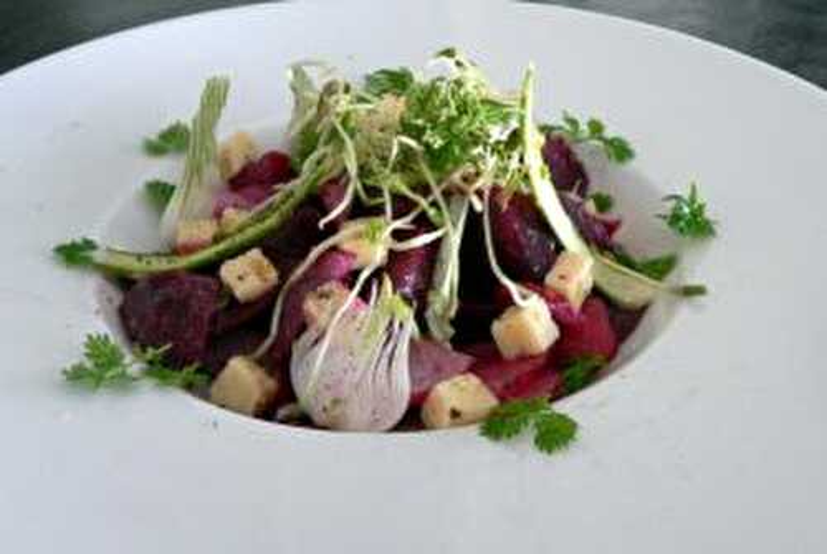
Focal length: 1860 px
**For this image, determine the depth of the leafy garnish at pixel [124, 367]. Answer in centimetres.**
39.9 centimetres

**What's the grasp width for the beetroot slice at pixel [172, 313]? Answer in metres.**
0.022 metres

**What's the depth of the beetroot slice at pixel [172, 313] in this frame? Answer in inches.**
16.9 inches

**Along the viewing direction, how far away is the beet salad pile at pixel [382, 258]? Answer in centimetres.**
42.2 centimetres

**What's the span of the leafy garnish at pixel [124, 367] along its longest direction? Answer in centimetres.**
3.0 centimetres

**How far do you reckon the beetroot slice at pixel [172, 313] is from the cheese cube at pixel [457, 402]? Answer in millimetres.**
75 millimetres

